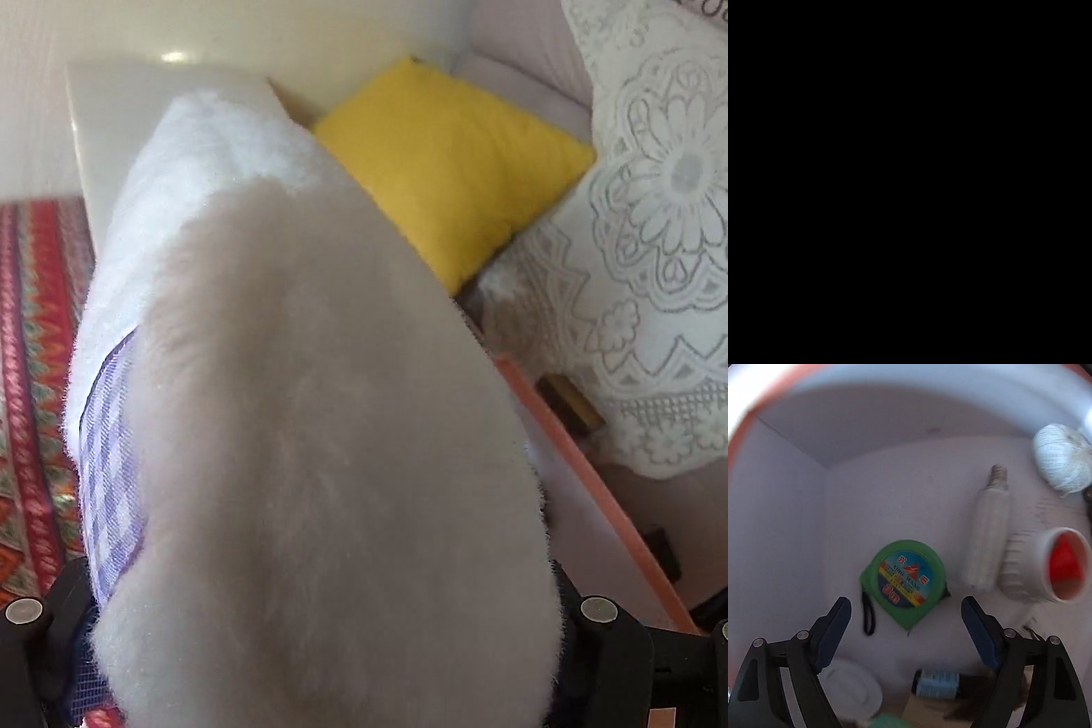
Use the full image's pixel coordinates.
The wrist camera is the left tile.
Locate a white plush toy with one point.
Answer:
[304, 453]

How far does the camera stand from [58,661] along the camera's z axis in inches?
2.03

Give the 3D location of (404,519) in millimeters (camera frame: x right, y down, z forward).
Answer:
(6, 22, 60)

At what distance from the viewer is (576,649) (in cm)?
6.1

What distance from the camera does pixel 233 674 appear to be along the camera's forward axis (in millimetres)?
44

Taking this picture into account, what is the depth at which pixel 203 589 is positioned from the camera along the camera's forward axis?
49 mm

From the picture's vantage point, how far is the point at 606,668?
0.167 ft

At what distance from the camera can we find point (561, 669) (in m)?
0.06

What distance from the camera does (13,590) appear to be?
0.17m

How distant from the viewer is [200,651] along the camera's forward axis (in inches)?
1.75
